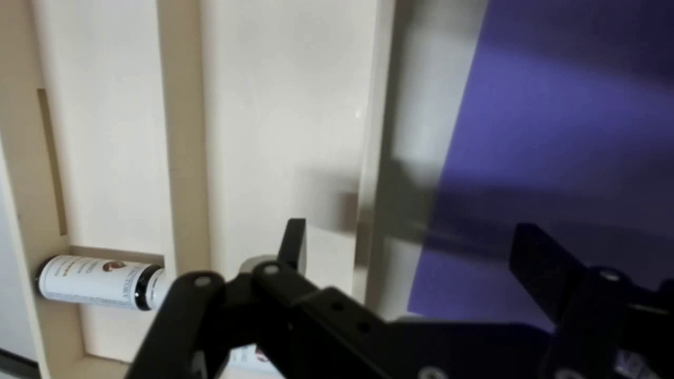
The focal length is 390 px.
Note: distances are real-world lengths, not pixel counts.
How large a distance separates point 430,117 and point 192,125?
0.361 feet

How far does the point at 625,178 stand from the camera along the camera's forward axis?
0.159 m

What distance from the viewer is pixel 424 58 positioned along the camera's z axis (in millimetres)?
162

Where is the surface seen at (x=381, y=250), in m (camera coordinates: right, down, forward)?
(0.021, 0.029, 0.190)

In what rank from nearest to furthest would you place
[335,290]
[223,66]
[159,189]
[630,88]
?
[335,290]
[630,88]
[223,66]
[159,189]

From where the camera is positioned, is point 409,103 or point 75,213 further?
point 75,213

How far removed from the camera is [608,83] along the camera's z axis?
5.93 inches

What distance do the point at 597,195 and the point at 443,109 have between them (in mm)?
74

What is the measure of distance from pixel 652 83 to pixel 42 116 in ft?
0.911

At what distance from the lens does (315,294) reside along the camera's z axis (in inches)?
3.80

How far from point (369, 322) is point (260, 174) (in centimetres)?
11.8

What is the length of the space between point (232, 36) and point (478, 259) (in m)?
0.153

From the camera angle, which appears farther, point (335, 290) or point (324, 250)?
point (324, 250)

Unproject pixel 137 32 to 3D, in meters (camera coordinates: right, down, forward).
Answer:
(-0.094, -0.074, 0.181)

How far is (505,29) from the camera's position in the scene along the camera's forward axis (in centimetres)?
15.3

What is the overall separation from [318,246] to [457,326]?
0.349 ft

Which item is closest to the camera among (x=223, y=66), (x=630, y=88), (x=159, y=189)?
(x=630, y=88)

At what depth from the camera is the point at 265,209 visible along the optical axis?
0.636 ft

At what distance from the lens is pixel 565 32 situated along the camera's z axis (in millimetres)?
149

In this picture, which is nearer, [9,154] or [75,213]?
[9,154]

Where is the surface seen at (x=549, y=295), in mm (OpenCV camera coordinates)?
(72, 36, 133)

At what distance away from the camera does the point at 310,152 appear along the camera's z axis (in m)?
0.181

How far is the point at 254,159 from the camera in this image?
7.39 inches
